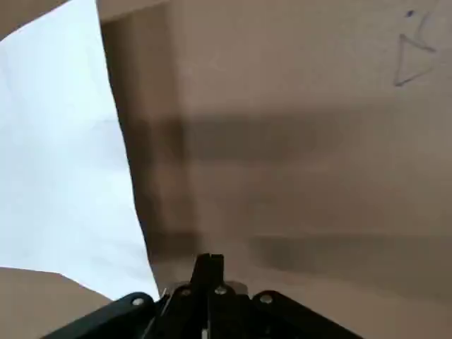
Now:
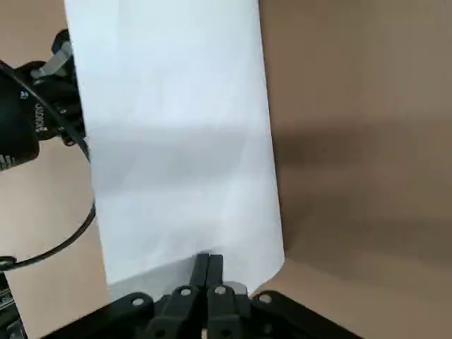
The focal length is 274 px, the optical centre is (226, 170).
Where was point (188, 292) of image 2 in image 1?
on the gripper
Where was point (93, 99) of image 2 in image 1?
out of view
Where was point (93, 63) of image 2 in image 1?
out of view
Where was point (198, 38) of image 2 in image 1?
out of view
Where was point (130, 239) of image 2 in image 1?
out of view
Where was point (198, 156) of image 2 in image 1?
out of view
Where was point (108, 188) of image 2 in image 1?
out of view
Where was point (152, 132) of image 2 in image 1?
out of view
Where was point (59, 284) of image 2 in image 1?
out of view
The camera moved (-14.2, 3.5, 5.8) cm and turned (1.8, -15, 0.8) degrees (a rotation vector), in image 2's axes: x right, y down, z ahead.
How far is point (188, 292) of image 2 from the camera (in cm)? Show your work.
Match in image 1: it moves with the camera, so can't triangulate
Estimated depth ≈ 10.8 cm
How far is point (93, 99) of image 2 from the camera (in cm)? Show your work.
Match in image 1: out of view, so can't triangulate
Estimated depth ≈ 12.2 cm
